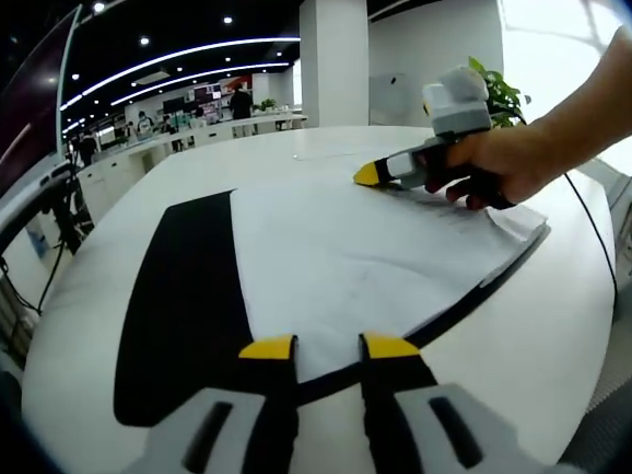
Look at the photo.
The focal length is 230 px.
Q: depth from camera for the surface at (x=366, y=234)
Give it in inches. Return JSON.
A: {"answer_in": 8.0}
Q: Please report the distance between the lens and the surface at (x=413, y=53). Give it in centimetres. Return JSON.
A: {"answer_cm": 223.1}
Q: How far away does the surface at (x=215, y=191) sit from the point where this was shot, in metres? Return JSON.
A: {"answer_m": 0.349}
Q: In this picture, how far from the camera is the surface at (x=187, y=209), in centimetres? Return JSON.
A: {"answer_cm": 29.6}
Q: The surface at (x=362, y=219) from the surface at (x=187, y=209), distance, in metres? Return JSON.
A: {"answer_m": 0.244}
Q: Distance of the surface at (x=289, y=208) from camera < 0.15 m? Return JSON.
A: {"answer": false}
